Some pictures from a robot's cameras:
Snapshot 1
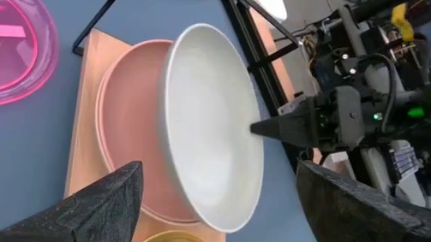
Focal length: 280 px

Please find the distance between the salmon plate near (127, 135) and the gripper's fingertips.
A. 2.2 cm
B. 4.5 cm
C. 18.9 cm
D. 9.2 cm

C

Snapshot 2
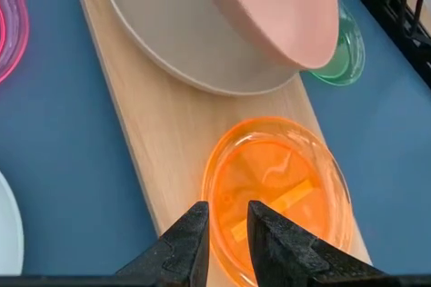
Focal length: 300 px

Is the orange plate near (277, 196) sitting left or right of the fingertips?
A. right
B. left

A

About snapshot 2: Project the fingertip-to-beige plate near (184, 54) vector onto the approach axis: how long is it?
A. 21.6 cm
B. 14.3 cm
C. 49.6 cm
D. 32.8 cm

B

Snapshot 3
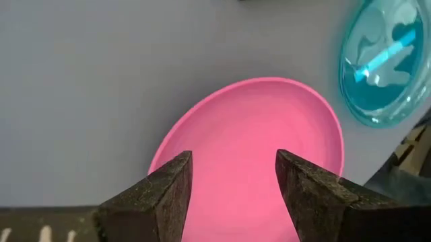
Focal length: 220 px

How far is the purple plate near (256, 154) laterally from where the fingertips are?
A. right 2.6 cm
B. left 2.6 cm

A

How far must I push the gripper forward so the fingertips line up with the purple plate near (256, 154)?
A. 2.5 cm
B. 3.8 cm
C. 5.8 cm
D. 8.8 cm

D

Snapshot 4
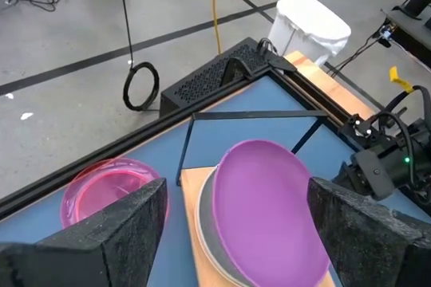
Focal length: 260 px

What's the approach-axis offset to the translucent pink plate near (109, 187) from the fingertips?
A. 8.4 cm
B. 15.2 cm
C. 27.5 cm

C

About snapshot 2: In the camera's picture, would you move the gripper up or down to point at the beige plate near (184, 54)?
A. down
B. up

B

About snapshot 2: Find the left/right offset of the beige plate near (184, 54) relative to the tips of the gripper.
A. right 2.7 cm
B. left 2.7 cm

B

